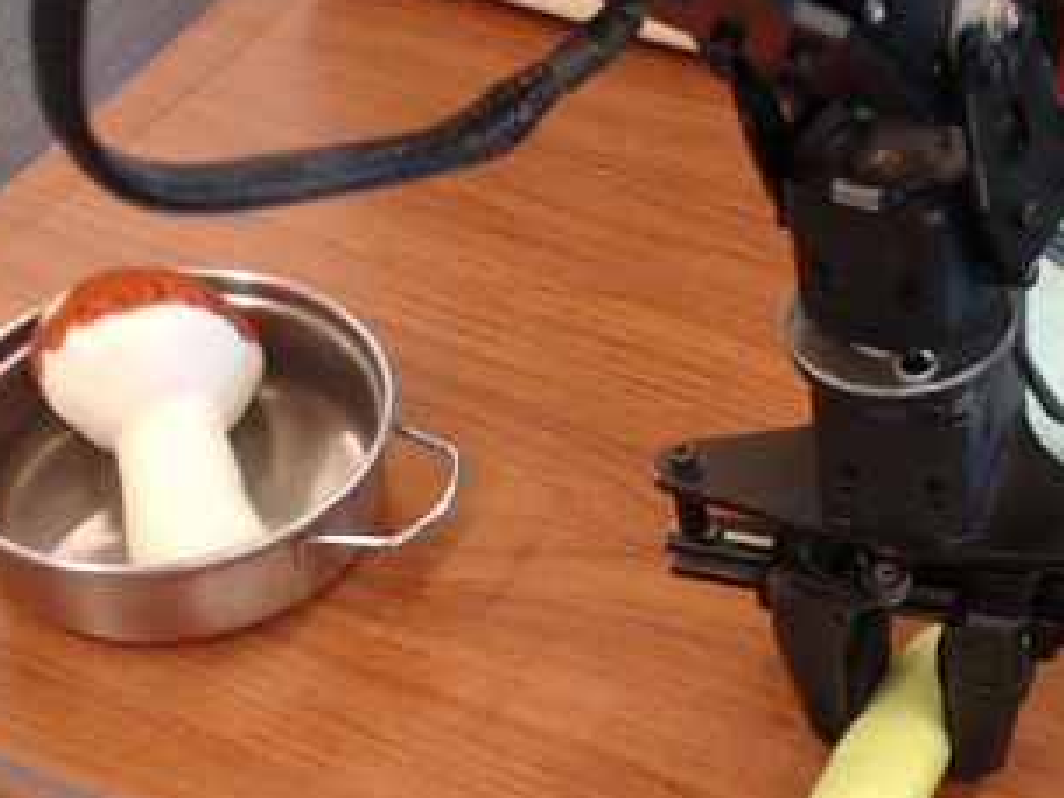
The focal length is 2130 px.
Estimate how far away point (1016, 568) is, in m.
0.398
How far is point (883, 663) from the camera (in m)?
0.452
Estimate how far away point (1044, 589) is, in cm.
39.8
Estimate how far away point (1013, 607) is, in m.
0.396
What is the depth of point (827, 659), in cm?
41.8
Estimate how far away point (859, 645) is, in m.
0.430
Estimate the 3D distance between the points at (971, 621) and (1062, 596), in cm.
1.8
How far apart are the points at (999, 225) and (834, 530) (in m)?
0.080
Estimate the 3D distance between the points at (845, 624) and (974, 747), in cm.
3.7
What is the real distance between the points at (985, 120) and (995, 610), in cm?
10.9
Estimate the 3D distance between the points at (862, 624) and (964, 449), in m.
0.069
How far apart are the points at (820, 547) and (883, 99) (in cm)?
12.0
